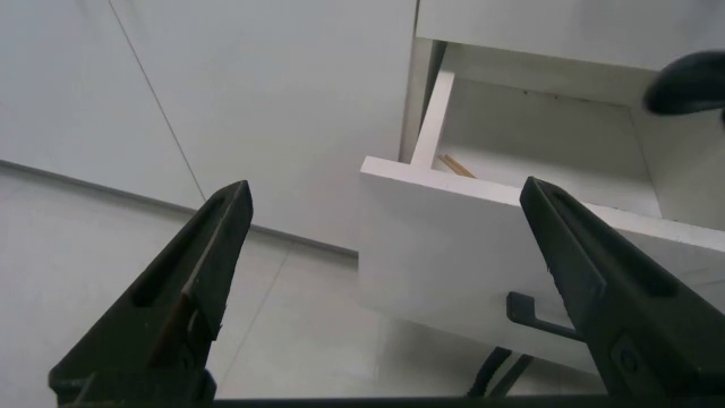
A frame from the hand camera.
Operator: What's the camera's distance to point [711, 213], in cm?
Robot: Estimated at 43.6 cm.
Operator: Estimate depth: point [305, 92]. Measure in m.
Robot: The depth is 0.468 m.
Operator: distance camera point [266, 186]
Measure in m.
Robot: It's 0.643 m away.
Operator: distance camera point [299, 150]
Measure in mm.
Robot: 551 mm from the camera.
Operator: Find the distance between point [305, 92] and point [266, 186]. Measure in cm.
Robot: They're about 22.6 cm apart.
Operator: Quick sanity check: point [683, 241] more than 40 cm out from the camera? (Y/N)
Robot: N
